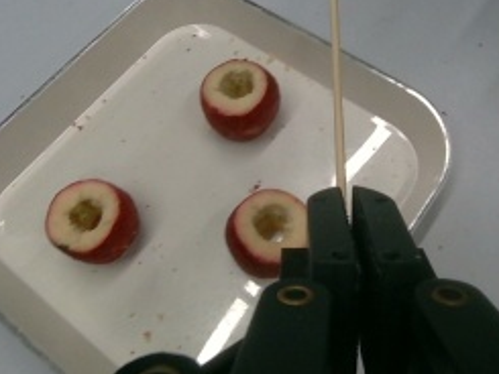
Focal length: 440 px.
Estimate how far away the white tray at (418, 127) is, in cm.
15.8
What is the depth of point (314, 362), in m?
0.056
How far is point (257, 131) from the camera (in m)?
0.172
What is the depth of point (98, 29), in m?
0.210
